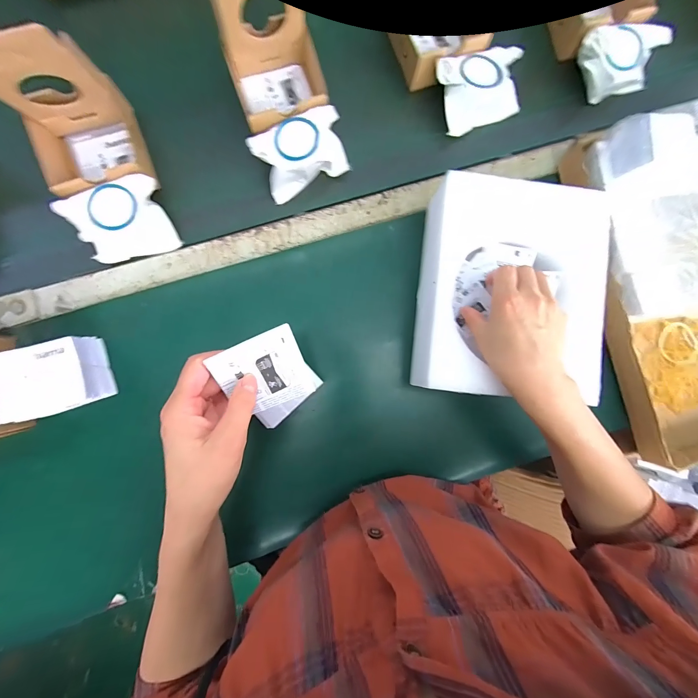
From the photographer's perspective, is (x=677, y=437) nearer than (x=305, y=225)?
No

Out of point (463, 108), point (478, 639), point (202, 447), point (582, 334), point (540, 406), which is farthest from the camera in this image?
point (463, 108)

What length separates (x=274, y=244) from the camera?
1.309 ft

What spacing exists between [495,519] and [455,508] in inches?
1.38

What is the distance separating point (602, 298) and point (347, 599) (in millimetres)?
374

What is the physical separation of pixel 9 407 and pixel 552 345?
0.536 metres

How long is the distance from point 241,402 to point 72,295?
0.985 ft

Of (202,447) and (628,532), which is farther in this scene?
(628,532)

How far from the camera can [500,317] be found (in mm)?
299

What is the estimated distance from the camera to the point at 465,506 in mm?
308

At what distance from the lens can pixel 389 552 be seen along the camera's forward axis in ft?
0.780

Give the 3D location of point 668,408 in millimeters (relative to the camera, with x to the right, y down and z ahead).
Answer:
(402, 75, 392)

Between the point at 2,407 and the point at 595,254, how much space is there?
2.089ft

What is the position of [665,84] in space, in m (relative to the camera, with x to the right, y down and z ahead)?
(0.440, -0.367, 0.433)

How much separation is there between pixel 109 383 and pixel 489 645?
1.411 feet

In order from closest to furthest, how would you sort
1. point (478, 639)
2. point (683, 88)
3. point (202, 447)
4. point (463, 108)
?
point (478, 639)
point (202, 447)
point (463, 108)
point (683, 88)

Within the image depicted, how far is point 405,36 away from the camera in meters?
0.384

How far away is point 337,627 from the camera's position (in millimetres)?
203

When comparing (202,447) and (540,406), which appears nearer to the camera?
(202,447)

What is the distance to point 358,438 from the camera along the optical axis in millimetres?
422

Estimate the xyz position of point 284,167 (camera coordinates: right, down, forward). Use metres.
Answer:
(-0.077, -0.216, 0.370)

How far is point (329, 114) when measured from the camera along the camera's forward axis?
37.0 centimetres

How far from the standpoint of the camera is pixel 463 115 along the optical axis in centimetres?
39.8
